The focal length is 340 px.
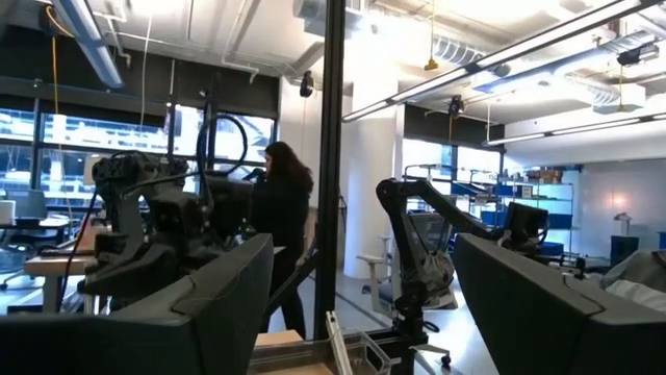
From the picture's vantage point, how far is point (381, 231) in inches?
184.85

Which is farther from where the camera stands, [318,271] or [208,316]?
[318,271]

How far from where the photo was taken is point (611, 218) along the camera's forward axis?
4.962 metres

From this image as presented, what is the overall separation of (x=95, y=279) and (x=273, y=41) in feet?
13.840

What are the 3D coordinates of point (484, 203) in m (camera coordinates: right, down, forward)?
(2.441, 0.211, 5.499)

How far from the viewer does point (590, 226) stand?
5.156 metres

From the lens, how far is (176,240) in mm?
384

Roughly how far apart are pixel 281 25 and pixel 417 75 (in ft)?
5.632

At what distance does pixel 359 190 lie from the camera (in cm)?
493.1

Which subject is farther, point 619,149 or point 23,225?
point 619,149

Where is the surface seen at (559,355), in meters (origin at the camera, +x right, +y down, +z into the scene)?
(0.043, 0.031, 0.064)

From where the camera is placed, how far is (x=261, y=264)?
0.091m

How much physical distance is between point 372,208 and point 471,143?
233.9 cm

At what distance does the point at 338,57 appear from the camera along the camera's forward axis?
2.372 ft

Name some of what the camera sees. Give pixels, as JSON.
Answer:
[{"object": "person", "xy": [282, 209]}]

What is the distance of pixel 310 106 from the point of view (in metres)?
4.969

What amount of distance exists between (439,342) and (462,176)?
10.882 feet

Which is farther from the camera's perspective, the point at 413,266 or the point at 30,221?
the point at 30,221
